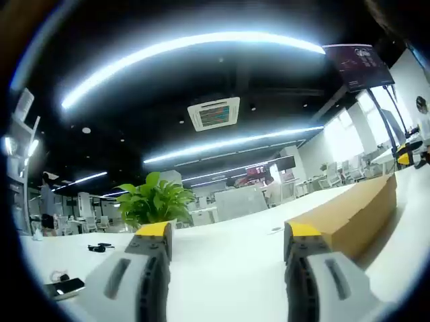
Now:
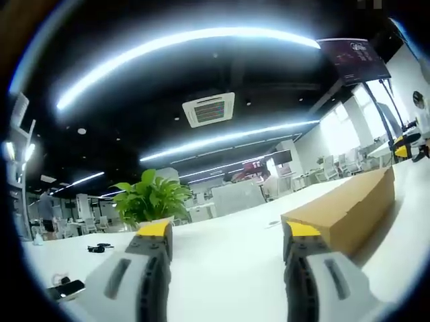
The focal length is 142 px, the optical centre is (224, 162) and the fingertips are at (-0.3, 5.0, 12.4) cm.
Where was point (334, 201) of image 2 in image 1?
[337, 208]
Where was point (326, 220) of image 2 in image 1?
[329, 227]
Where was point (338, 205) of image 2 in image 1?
[340, 212]
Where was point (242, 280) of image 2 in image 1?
[244, 283]
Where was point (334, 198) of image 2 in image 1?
[336, 205]
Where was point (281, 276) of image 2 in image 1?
[281, 278]
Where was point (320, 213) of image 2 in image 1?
[323, 220]
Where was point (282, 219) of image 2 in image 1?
[284, 223]
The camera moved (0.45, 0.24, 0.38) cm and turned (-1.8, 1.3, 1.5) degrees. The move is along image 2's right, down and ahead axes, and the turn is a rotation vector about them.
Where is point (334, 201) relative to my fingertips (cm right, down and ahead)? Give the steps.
Match in image 1: (337, 208)
Lens distortion: too large to triangulate
Depth ≈ 20.3 cm
Right of the camera ≈ 21.1 cm
Down from the camera ≈ 7.4 cm
From the fingertips = (right, down, depth) - fingertips = (21.1, 7.4, 20.3) - (-0.3, 5.0, 12.4) = (21.4, 2.4, 7.9) cm
Would the fingertips close on that exact spot? no
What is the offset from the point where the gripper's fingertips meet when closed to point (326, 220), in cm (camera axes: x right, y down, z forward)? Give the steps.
Match in image 1: (329, 227)
Lens distortion: too large to triangulate
Depth ≈ 14.7 cm
Right of the camera ≈ 14.2 cm
Down from the camera ≈ 8.1 cm
From the fingertips = (right, down, depth) - fingertips = (14.2, 8.1, 14.7) - (-0.3, 5.0, 12.4) = (14.5, 3.1, 2.3) cm
Would the fingertips close on that exact spot? no
